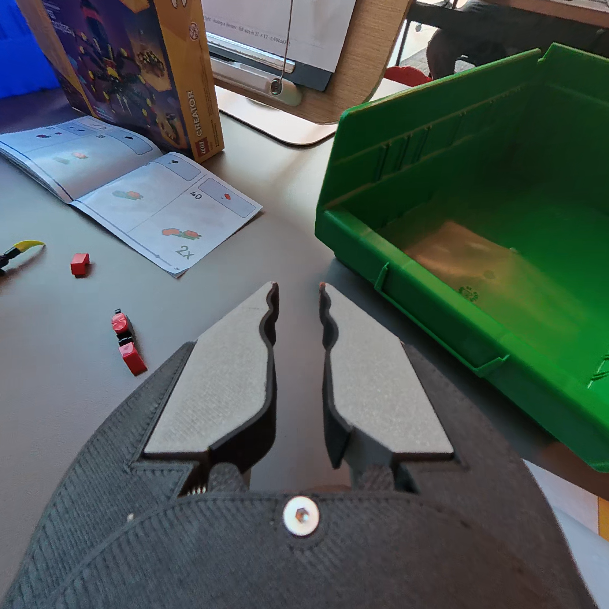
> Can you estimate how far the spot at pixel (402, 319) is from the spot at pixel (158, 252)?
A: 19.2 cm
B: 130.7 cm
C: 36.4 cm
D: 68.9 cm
A
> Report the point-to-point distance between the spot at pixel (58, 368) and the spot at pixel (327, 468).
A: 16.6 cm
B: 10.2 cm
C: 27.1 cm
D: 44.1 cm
A
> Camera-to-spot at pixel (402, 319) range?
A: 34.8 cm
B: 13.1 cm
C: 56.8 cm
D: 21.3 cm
D
